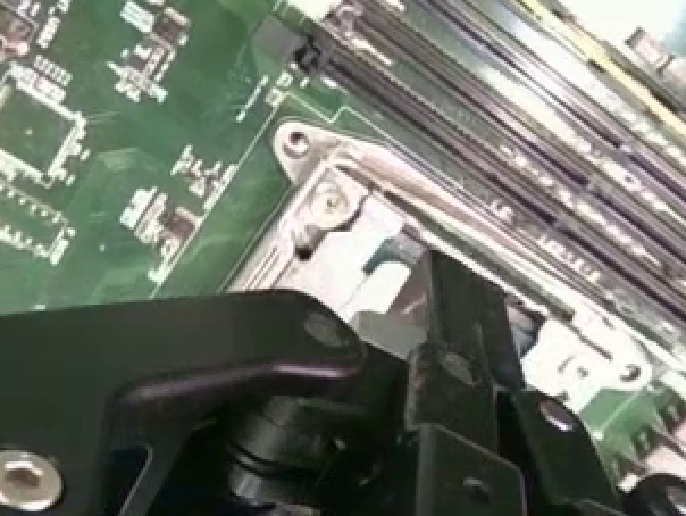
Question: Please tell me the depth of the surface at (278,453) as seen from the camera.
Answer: 10.7 centimeters

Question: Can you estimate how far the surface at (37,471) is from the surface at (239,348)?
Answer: 3.3 centimeters

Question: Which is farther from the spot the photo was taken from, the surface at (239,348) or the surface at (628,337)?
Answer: the surface at (628,337)

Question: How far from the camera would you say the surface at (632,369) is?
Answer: 21.1 centimeters

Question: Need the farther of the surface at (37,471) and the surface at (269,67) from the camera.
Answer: the surface at (269,67)

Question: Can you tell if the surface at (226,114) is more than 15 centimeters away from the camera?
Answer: yes

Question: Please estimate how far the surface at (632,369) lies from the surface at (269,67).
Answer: 10.9 centimeters

